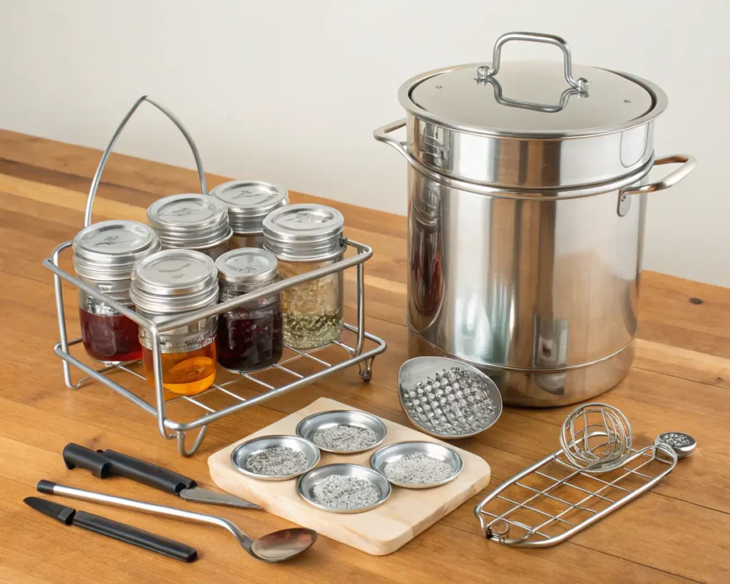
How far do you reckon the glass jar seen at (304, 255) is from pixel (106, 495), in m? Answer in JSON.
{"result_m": 0.28}
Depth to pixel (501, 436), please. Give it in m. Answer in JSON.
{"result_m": 1.28}
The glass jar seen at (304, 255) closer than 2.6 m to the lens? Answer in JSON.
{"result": true}
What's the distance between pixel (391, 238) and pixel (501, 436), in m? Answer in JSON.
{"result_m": 0.48}
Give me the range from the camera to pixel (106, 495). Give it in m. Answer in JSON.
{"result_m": 1.19}
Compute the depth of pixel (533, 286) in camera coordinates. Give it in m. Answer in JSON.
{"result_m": 1.25}
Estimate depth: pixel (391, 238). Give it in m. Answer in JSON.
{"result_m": 1.72}
